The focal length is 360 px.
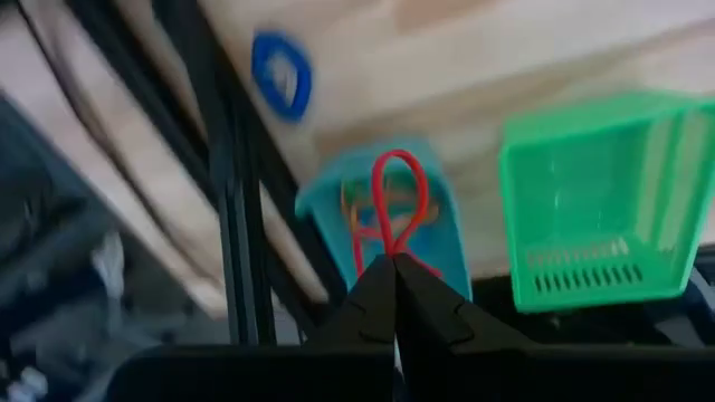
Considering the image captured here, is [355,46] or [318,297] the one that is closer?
[355,46]

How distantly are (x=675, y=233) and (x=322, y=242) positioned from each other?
0.851 ft

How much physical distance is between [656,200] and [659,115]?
3.77 inches

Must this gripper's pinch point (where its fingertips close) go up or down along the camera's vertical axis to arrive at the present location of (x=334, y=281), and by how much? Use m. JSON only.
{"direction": "down", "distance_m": 0.055}

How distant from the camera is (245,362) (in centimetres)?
3.5

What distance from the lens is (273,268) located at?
0.349 metres

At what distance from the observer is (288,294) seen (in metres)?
0.369

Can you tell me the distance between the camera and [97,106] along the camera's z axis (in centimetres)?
28.4

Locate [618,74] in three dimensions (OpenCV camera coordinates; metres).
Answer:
(0.162, -0.082, 0.225)

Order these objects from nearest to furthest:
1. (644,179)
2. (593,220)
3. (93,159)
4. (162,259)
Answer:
(644,179) → (593,220) → (93,159) → (162,259)

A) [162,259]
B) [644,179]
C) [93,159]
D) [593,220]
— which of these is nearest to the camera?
[644,179]

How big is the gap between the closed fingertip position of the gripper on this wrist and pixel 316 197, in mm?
164

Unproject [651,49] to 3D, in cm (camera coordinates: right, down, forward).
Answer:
(17.4, -9.3, 21.4)

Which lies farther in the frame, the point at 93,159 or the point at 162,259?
the point at 162,259

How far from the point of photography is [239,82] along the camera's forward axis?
253 mm

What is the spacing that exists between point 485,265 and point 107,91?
349mm

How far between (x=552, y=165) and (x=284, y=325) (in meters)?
0.319

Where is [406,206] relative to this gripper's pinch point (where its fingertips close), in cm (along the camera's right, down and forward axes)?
(2.7, -1.8, 19.0)

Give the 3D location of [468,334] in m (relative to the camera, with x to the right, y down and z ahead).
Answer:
(0.018, 0.022, 0.061)

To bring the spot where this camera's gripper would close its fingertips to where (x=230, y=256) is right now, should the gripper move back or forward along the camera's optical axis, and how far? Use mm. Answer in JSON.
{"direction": "forward", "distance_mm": 117}

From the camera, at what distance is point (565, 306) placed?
10.81 inches

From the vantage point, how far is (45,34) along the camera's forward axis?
25.3cm

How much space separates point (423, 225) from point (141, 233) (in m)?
0.287

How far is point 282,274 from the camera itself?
35.9 centimetres

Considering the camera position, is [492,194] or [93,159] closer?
[492,194]

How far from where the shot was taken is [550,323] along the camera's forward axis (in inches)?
14.52

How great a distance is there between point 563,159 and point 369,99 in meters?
0.150
